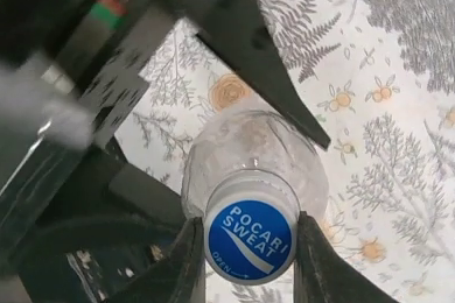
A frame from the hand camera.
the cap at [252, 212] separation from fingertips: 1.7 centimetres.
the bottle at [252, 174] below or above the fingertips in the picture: Above.
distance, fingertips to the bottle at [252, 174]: 1.8 centimetres.
